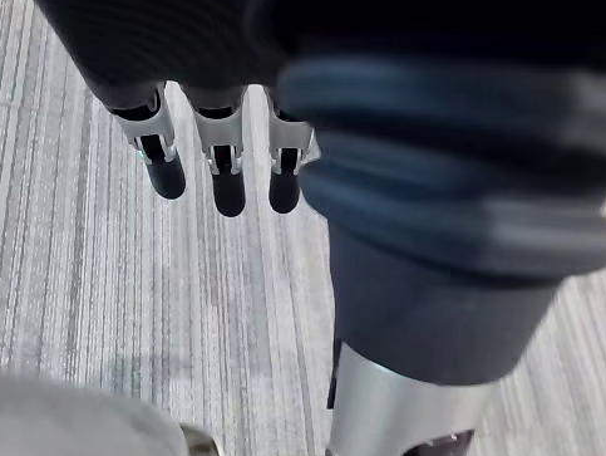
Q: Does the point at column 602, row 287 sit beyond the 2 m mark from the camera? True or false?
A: false
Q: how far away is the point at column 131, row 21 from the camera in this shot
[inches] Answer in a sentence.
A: The distance between the lens and the point at column 131, row 21 is 2.5 in.
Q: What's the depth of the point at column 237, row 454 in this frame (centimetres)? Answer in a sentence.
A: The range from the camera to the point at column 237, row 454 is 39.5 cm.
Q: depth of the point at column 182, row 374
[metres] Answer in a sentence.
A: From where the picture was taken, the point at column 182, row 374 is about 0.403 m away.
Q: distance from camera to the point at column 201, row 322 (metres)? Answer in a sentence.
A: The point at column 201, row 322 appears at a camera distance of 0.434 m.
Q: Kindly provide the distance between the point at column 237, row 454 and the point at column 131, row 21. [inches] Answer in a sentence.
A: The distance from the point at column 237, row 454 to the point at column 131, row 21 is 17.2 in.
